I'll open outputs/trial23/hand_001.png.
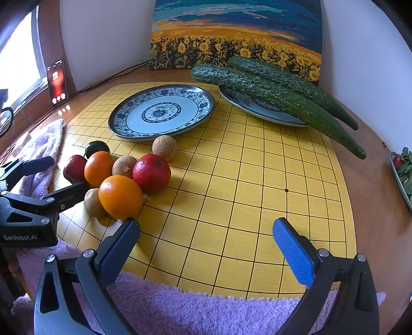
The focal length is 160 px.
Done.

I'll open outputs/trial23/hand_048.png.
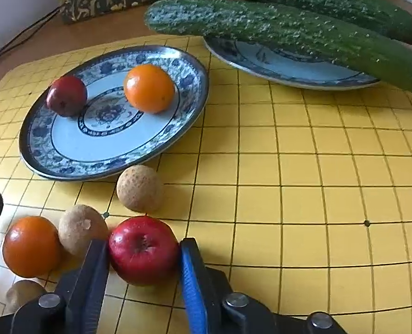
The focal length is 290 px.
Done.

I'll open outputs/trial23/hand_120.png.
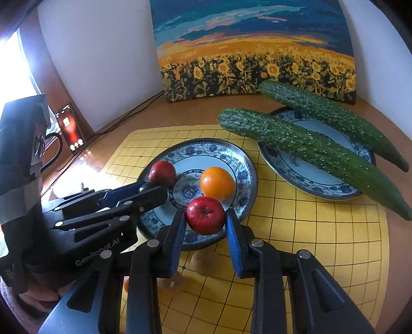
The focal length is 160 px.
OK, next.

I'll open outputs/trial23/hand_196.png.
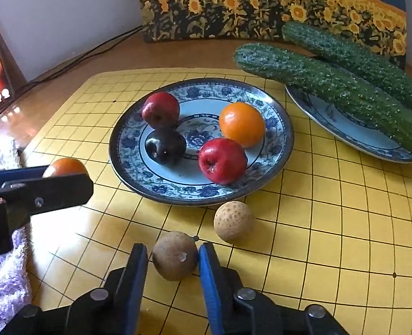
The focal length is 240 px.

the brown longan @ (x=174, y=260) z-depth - 11 cm
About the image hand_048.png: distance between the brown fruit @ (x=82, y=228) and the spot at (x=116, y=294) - 4 cm
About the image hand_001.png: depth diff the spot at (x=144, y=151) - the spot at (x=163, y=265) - 7 cm
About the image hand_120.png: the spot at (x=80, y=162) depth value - 34 cm
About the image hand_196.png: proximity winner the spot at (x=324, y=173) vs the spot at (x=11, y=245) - the spot at (x=11, y=245)
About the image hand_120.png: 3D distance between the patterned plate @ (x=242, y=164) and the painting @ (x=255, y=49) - 27 cm
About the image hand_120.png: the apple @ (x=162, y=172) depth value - 17 cm
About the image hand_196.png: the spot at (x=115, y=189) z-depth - 17 cm
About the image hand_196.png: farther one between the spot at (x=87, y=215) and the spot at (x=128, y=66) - the spot at (x=128, y=66)
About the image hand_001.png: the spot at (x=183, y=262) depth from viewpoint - 9 cm
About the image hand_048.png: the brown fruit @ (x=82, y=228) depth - 12 cm
